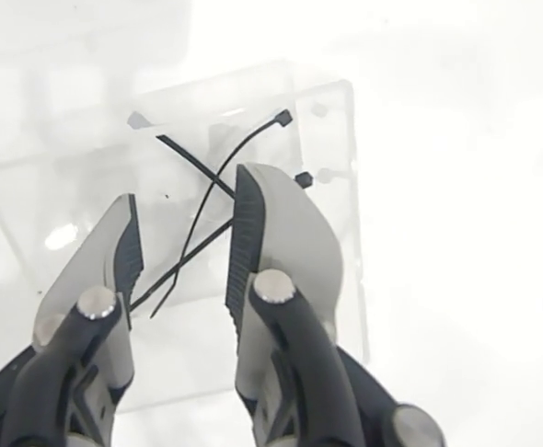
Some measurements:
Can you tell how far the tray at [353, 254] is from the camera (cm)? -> 17.3cm
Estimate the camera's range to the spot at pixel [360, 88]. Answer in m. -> 0.142m
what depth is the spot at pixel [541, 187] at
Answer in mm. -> 179mm
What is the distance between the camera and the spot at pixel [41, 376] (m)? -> 0.068m
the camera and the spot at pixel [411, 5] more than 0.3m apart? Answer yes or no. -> No
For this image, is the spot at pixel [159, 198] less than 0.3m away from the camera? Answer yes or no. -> Yes
